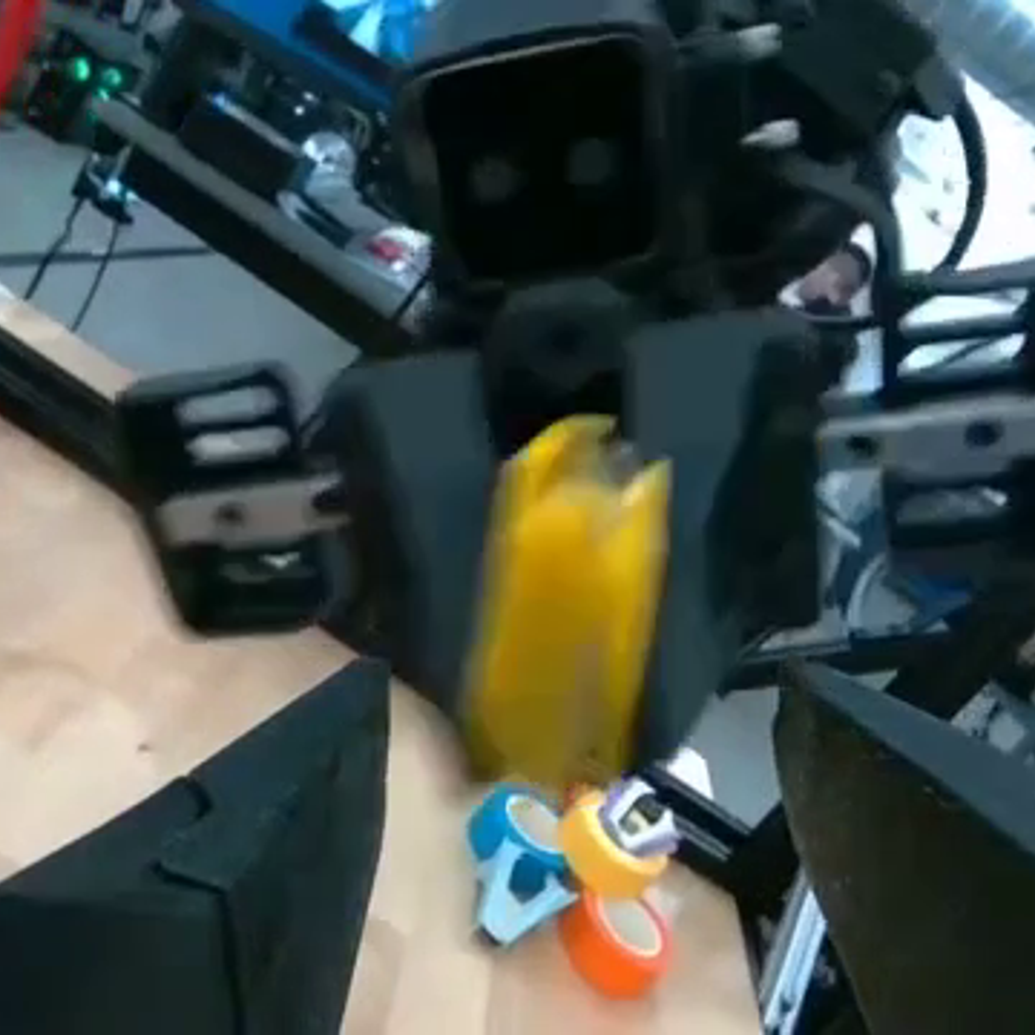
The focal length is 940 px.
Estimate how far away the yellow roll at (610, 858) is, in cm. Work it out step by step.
True size ≈ 5.8 cm
Edge pixels: (566, 814), (642, 889)
Size in the image = √((642 − 566)² + (889 − 814)²) = 107 px
Distance from the camera = focal length × true size / size in the image = 940 × 5.8 / 107 = 51.0 cm
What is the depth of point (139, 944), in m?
0.049
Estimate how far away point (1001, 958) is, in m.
0.066
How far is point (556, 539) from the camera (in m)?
0.098
